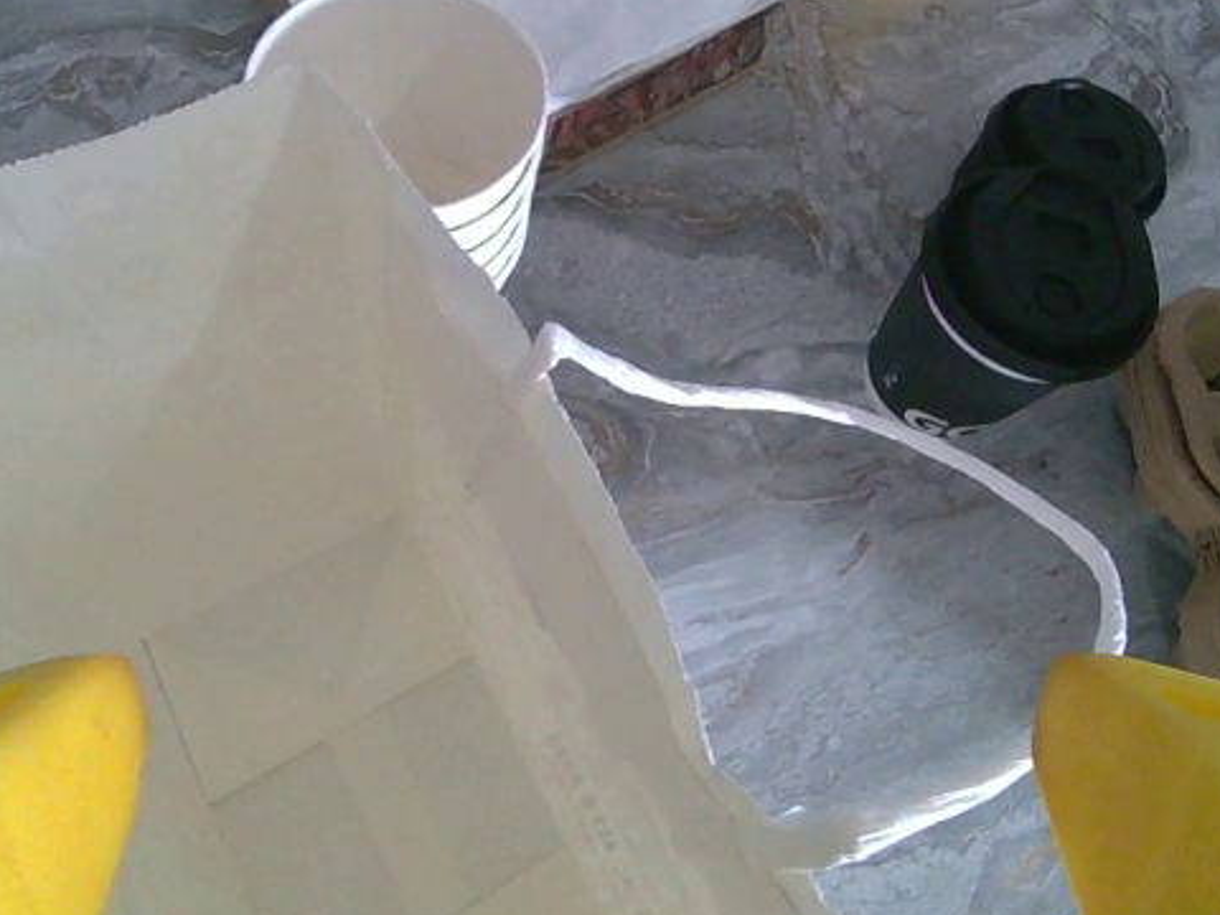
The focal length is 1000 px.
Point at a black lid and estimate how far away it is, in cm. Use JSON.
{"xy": [1038, 260], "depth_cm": 35.9}
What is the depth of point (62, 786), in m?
0.081
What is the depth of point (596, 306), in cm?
47.1
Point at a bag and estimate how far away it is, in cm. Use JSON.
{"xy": [169, 390], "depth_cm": 23.6}
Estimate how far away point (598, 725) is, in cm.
19.5
